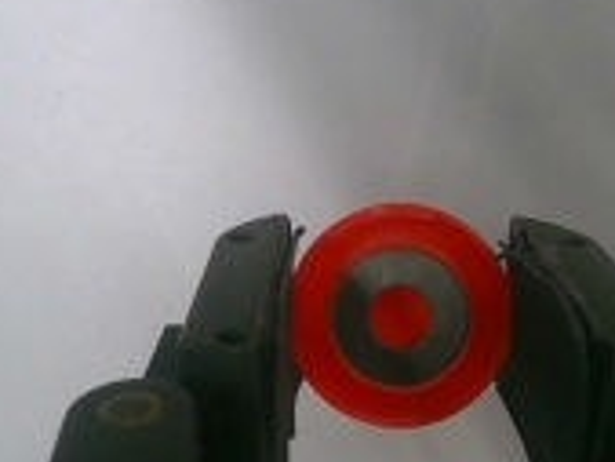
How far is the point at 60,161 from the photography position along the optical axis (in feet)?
0.505

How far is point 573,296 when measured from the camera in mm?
83

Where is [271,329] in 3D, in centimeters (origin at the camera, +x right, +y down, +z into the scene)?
(-0.4, 1.0, 8.3)

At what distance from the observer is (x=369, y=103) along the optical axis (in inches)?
5.96

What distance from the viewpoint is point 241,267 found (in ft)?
0.305

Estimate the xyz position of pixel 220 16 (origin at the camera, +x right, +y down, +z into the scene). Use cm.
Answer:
(-1.7, -4.1, 15.5)

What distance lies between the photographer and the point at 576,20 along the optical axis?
151 mm

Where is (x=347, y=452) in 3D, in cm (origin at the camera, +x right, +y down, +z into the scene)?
(0.8, 4.2, 14.6)

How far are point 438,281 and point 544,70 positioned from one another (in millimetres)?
78

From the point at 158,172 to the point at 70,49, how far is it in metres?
0.030

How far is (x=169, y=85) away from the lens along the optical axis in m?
0.154

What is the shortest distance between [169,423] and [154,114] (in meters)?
0.094

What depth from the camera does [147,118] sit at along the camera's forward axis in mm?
154

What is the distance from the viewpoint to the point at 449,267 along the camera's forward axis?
3.44 inches

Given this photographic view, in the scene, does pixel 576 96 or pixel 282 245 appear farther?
pixel 576 96

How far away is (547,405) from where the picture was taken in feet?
0.280

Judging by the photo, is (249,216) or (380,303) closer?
(380,303)

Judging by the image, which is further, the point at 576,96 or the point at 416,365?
the point at 576,96

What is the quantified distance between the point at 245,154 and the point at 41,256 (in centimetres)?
4.3
